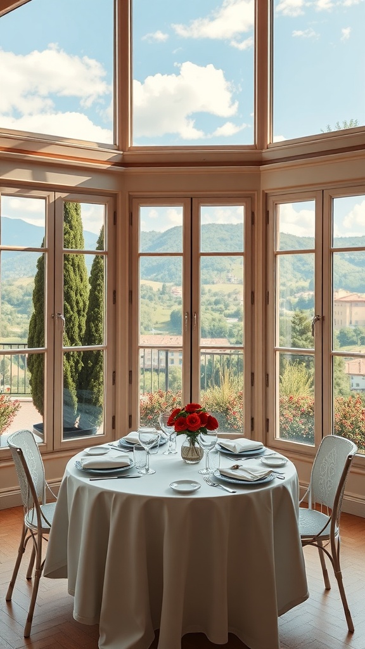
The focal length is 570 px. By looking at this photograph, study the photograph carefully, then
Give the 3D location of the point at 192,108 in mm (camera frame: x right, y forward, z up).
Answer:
(80, 4688, 1763)

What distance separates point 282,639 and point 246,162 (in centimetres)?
336

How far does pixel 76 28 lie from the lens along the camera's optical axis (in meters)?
4.51

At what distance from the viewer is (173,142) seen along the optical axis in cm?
469

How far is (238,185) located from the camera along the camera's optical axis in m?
4.55

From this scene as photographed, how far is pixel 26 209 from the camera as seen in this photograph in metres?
4.30

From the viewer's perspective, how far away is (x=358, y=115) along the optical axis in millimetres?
4168

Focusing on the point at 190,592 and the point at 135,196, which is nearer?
the point at 190,592

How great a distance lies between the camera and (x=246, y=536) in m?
2.37

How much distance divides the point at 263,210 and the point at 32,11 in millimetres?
2324

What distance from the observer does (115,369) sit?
4.70 meters

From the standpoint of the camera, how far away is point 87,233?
4.57 metres

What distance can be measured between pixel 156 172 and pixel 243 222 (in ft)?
2.63

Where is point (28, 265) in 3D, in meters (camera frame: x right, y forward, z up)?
(-1.17, 4.35, 0.44)

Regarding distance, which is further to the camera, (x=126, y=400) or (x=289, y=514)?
(x=126, y=400)

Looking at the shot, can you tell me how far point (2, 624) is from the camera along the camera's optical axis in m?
2.71

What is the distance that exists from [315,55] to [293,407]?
2.70 m

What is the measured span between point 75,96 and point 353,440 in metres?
3.41

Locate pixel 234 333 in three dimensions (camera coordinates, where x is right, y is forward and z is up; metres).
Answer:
(0.42, 4.64, -0.07)

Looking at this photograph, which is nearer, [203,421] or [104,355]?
[203,421]

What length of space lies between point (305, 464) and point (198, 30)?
356 cm
